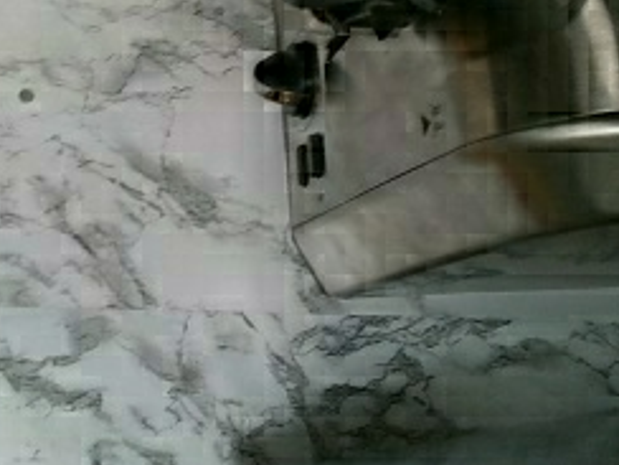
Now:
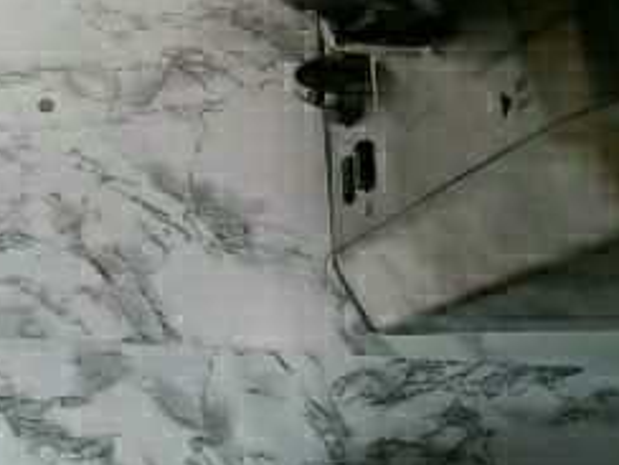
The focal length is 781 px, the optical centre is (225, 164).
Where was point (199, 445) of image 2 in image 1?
[176, 395]
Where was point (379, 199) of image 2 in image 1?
[329, 186]
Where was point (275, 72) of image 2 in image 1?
[236, 60]
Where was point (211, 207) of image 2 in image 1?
[182, 185]
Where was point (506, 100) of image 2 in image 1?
[425, 121]
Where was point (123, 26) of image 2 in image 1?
[94, 19]
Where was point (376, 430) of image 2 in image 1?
[330, 378]
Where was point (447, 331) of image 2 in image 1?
[392, 292]
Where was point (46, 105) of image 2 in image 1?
[27, 95]
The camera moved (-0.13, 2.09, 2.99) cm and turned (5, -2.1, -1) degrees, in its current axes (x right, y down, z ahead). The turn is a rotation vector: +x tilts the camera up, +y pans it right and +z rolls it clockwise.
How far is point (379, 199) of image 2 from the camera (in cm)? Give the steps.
Same point in image 1: (329, 186)
Lens distortion: small
With the camera's turn undone = (329, 186) rotated by (-5, 2.1, 1) degrees = (358, 257)
Shift in y = 257 - 199 = 58 px
Pixels from centre = 257 - 164 = 93 px
Depth = (focal length * move down - pixels from centre * move ahead) / shift = (781 * 2.09 - 93 * 2.99) / 58 = (1632.29 - 278.07) / 58 = 1354.22 / 58 = 23.3 cm
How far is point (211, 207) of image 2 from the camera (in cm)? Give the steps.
Same point in image 1: (182, 185)
Lens distortion: small
With the camera's turn undone = (182, 185) rotated by (-5, 2.1, 1) degrees = (210, 253)
Shift in y = 253 - 207 = 46 px
Pixels from centre = 253 - 164 = 89 px
Depth = (focal length * move down - pixels from centre * move ahead) / shift = (781 * 2.09 - 89 * 2.99) / 46 = (1632.29 - 266.11) / 46 = 1366.18 / 46 = 29.7 cm
